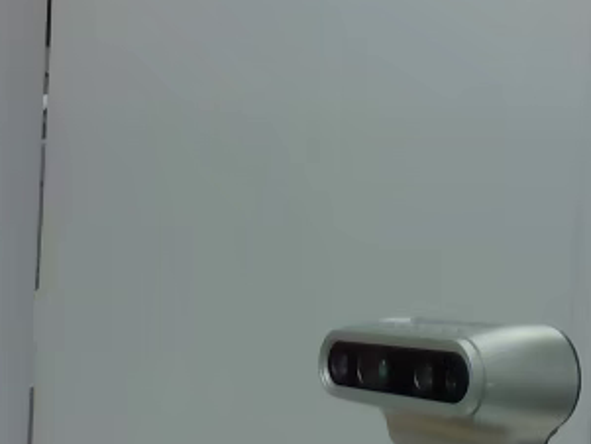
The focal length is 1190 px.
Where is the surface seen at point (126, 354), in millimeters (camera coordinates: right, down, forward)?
(-124, 97, 867)

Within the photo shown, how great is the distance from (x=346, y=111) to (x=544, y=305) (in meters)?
0.189

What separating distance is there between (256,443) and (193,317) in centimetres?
10.1

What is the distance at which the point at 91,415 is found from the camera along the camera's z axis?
87.0cm

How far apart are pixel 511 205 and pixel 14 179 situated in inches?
13.70

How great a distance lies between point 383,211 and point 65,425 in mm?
284

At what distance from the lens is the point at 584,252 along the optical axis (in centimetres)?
79.3

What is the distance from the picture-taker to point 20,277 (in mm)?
863

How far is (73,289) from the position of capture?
87.9 centimetres

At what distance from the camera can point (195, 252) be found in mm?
860

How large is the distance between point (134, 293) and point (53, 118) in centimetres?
14.4

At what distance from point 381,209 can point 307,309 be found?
8.7 cm

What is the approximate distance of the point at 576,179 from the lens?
798 millimetres

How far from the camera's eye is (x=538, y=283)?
31.52 inches

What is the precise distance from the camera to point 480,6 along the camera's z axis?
819 millimetres

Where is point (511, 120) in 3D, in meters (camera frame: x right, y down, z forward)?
(0.142, -0.066, 0.810)

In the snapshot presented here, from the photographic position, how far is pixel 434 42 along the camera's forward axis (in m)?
0.826

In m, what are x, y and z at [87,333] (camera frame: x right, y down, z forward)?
(-0.154, 0.082, 0.875)
